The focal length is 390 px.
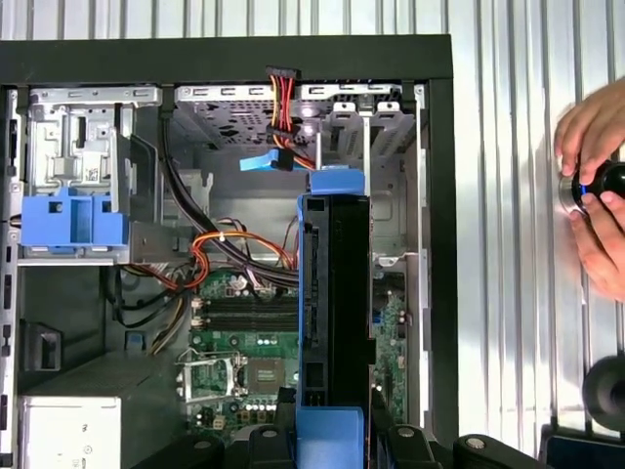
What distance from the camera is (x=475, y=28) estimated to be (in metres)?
0.473

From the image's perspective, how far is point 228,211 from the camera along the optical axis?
1.532 ft

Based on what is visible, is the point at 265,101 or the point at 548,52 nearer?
the point at 265,101

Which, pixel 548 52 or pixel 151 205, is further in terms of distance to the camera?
pixel 548 52

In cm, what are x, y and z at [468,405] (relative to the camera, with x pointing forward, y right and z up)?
(45.2, 18.4, -19.6)

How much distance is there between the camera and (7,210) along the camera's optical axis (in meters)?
0.300

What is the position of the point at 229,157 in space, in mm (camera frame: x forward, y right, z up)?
(469, -102, 98)

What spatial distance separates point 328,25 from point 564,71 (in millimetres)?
295

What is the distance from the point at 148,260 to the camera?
0.331 meters

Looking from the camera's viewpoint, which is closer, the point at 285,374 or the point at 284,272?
the point at 284,272

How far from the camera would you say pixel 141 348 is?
17.75 inches

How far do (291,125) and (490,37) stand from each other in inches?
12.85

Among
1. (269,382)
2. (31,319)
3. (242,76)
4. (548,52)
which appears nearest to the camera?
(242,76)

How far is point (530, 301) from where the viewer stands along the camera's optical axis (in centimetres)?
45.8

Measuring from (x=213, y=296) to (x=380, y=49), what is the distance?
309 millimetres

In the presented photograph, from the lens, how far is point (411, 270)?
16.88 inches

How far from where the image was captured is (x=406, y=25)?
47.5 centimetres

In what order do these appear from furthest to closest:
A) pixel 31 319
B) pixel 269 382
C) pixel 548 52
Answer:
pixel 548 52 → pixel 269 382 → pixel 31 319

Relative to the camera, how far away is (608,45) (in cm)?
46.4

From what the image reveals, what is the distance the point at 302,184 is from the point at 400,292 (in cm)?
17.1

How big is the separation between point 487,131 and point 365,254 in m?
0.410

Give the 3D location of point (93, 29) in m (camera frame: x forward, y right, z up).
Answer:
(0.483, -0.278, 0.265)

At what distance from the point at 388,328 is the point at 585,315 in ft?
0.790
